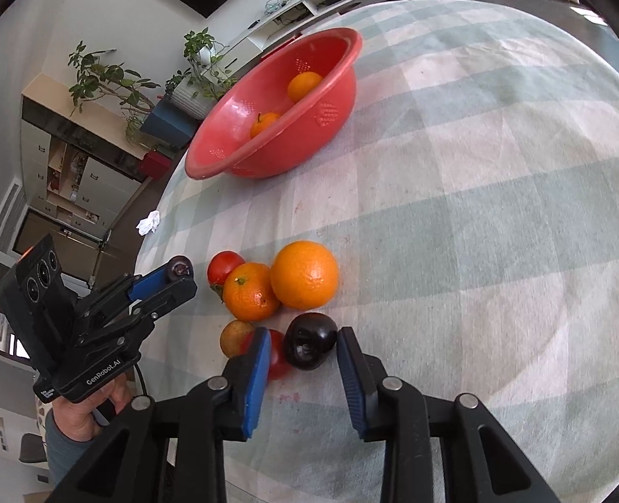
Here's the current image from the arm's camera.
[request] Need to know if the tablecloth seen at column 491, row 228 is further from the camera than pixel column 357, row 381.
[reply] Yes
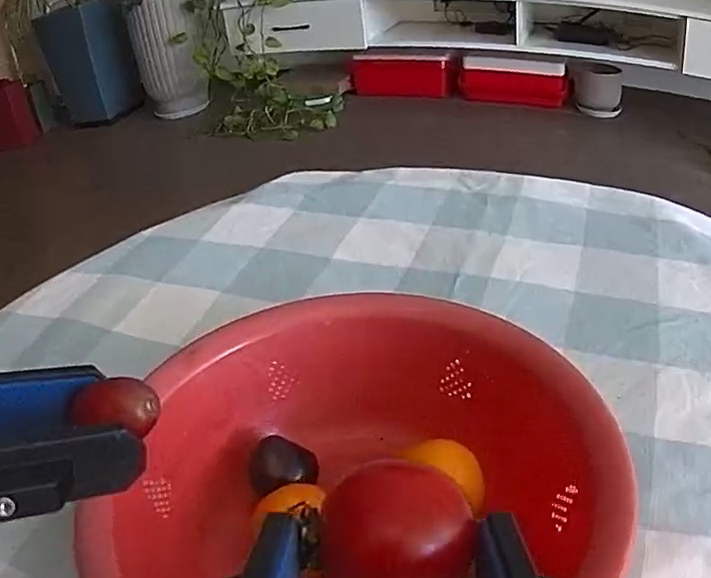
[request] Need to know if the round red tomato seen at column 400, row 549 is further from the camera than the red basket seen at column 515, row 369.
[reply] No
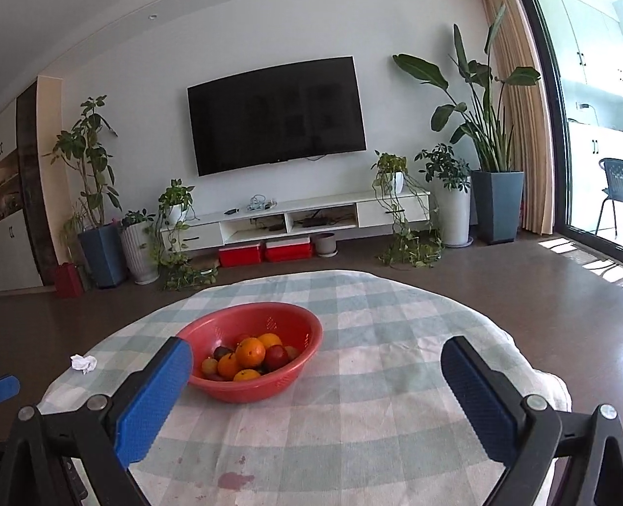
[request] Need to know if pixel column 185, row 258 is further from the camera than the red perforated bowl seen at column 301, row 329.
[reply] Yes
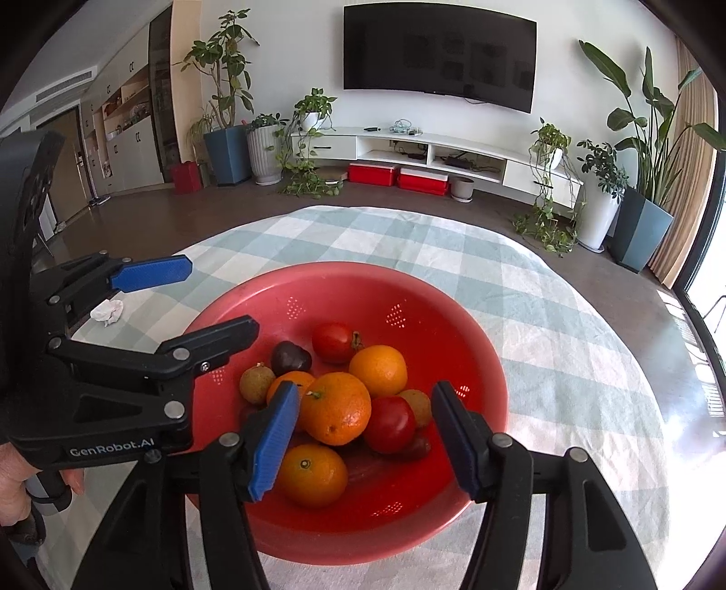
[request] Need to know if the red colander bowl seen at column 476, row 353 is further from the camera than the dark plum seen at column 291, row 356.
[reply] No
